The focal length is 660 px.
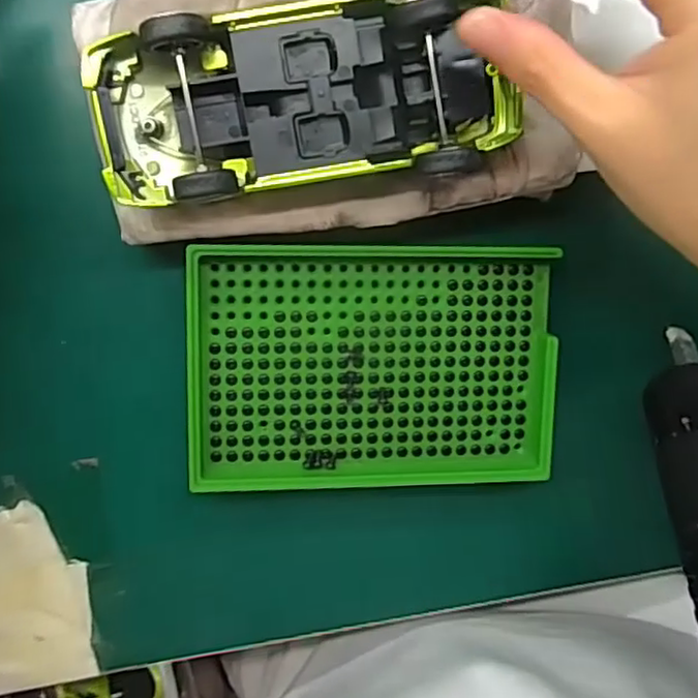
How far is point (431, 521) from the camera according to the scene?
299 millimetres

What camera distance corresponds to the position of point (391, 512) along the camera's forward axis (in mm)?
298

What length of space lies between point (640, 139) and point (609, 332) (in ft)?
0.40

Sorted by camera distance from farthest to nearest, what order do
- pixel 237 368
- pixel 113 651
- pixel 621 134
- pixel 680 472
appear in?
pixel 113 651 → pixel 237 368 → pixel 680 472 → pixel 621 134

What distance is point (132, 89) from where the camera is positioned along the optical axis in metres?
0.21

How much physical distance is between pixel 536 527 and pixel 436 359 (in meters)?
0.09

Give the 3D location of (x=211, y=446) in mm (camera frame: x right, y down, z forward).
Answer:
(-52, 36, 252)

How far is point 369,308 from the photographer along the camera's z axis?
9.82 inches

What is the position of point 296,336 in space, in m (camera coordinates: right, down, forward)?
(-0.020, -0.005, 0.247)

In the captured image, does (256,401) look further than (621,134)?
Yes

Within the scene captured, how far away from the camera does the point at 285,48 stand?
0.19 metres

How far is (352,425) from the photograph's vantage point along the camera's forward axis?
0.26m

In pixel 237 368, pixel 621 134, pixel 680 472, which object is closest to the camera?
pixel 621 134

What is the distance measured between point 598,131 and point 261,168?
0.10m

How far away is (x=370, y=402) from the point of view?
25.7 centimetres

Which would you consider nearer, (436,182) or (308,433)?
(436,182)

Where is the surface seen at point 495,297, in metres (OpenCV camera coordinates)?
(0.057, -0.020, 0.255)

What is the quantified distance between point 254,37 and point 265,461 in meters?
0.15

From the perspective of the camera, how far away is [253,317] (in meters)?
0.24

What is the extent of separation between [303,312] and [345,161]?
65 millimetres

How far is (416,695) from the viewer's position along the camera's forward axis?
0.791ft

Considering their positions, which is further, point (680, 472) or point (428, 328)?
point (428, 328)

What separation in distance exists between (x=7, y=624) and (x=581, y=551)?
0.23m
